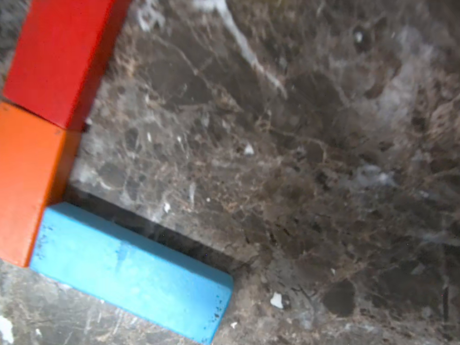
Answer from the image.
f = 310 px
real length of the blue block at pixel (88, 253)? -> 0.087 m
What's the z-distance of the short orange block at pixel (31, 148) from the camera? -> 0.126 m
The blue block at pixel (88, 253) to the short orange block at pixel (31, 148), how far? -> 0.047 m
